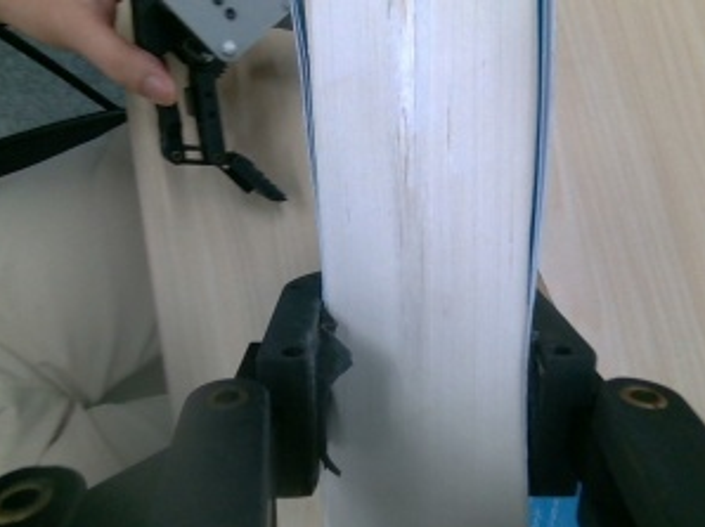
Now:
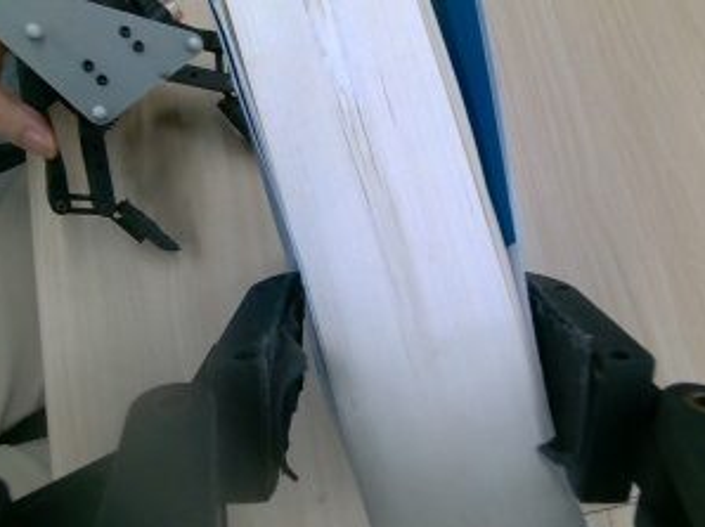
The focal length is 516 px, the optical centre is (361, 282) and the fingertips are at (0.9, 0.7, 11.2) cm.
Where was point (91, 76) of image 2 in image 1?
[219, 9]
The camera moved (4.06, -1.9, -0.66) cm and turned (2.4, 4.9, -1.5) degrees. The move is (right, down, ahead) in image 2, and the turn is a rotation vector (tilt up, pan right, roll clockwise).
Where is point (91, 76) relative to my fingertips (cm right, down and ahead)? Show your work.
Same point in image 1: (219, 9)
Lens distortion: small
With the camera's turn undone = (219, 9) rotated by (-2.4, -4.9, 1.5) degrees = (181, 25)
Disparity in x = 181 - 91 = 90 px
Pixels from centre = 181 - 361 = -180 px
Depth = (focal length · move right - pixels from centre · move ahead) / disparity = (516 · 4.06 - (-180) · (-0.66)) / 90 = (2094.96 - 118.8) / 90 = 1976.16 / 90 = 22.0 cm
Right of the camera ≈ -11.7 cm
Down from the camera ≈ -8.8 cm
Offset = (right, down, depth) - fingertips = (-11.7, -8.8, 22.0) - (0.9, 0.7, 11.2) = (-12.6, -9.5, 10.8) cm
Is that point where the fingertips would close? no
